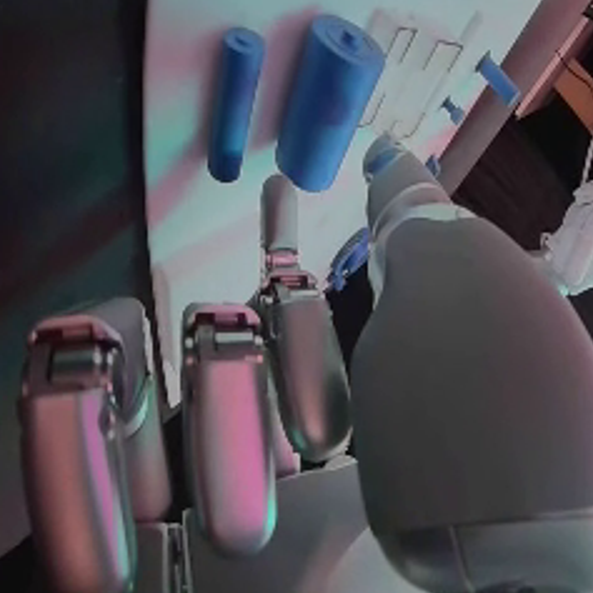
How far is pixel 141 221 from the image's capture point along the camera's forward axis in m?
0.143

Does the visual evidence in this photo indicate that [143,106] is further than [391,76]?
No

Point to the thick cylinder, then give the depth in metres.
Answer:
(326, 93), 0.122 metres

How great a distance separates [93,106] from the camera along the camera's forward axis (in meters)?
0.093

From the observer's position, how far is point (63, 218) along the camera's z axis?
0.367 ft

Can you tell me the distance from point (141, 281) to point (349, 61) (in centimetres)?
13.3

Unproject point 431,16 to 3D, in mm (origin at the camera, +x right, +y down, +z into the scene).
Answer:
(76, -134, 161)

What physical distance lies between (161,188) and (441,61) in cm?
16.5

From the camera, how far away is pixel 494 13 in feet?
0.659

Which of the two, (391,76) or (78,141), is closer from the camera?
(78,141)

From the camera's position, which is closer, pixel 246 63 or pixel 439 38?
pixel 246 63

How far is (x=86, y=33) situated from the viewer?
7.5cm

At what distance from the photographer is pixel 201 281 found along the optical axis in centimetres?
21.0

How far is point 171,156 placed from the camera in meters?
0.126

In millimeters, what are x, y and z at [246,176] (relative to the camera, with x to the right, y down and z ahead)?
(-27, -49, 169)

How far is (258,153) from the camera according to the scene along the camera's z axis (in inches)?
6.40

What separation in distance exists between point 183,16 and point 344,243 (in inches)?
11.84

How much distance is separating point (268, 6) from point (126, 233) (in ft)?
0.315
